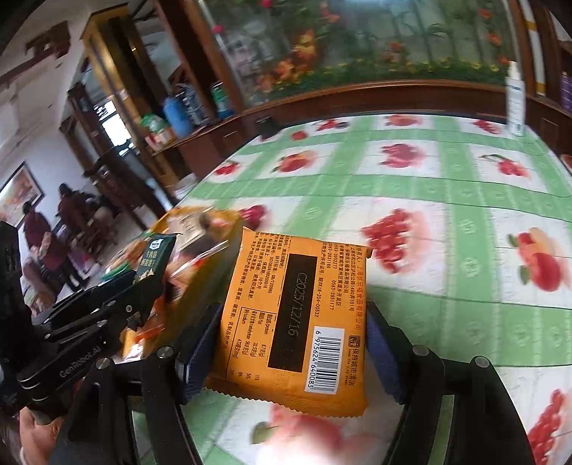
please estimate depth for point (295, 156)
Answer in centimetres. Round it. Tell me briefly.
About 46 centimetres.
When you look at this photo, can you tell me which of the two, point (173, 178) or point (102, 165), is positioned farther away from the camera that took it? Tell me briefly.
Point (173, 178) is deeper.
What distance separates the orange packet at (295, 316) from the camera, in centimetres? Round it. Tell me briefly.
Approximately 10 centimetres.
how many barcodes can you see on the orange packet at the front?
just one
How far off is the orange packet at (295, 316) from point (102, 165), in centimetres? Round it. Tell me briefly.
My estimate is 109 centimetres.
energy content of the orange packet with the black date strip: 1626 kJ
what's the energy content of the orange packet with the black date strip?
1626 kJ
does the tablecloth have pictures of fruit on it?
yes, it does
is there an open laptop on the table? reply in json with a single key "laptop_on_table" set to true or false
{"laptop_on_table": false}
